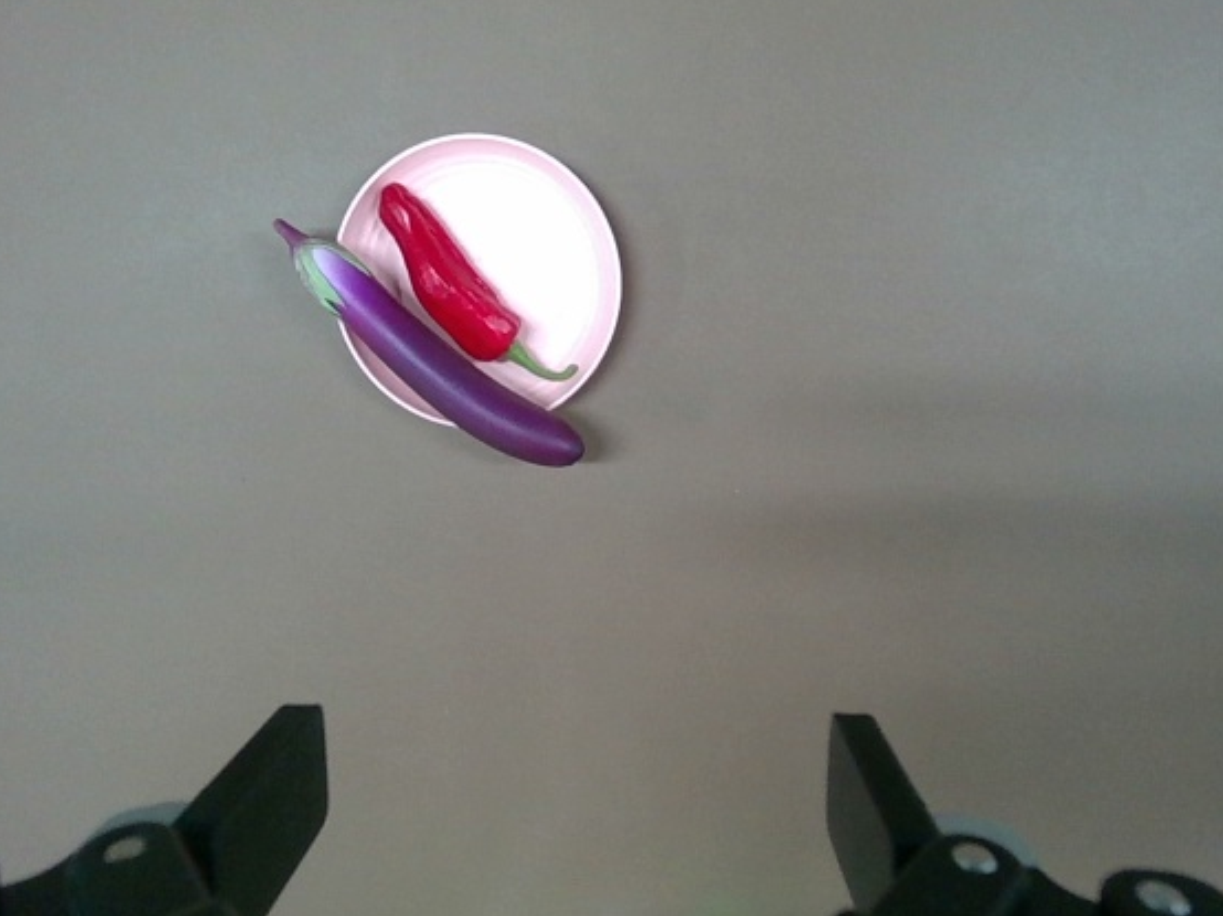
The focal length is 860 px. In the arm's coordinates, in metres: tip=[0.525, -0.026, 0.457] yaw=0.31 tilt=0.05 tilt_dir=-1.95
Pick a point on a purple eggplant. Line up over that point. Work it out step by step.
Purple eggplant: at (500, 418)
Spot straight below the gripper: (637, 446)
Gap right in the picture ≈ -0.086 m
Gap up in the picture ≈ 0.029 m
Picture right, in the arm's axes = (cos(yaw), sin(yaw)) = (cos(0.31), sin(0.31)) = (0.952, 0.305)
Picture up, in the arm's axes = (-sin(yaw), cos(yaw)) = (-0.305, 0.952)
Move = gap right × picture right + gap up × picture up = -0.086 × (0.952, 0.305) + 0.029 × (-0.305, 0.952) = (-0.091, 0.001) m
Goal = tip + move = (0.525, -0.026) + (-0.091, 0.001) = (0.434, -0.025) m
Distance to move = √((-0.091)² + 0.001²) = 0.091 m
Lined up to begin with (within 0.02 m)? 0.091 ≥ 0.02, so no
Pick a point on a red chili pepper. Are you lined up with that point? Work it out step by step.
Red chili pepper: at (460, 299)
Spot straight below the gripper: (637, 446)
Gap right in the picture ≈ -0.113 m
Gap up in the picture ≈ 0.107 m
Picture right, in the arm's axes = (cos(yaw), sin(yaw)) = (cos(0.31), sin(0.31)) = (0.952, 0.305)
Picture up, in the arm's axes = (-sin(yaw), cos(yaw)) = (-0.305, 0.952)
Move = gap right × picture right + gap up × picture up = -0.113 × (0.952, 0.305) + 0.107 × (-0.305, 0.952) = (-0.140, 0.067) m
Goal = tip + move = (0.525, -0.026) + (-0.140, 0.067) = (0.385, 0.041) m
Distance to move = √((-0.140)² + 0.067²) = 0.155 m
Lined up (within 0.02 m)? 0.155 ≥ 0.02, so no
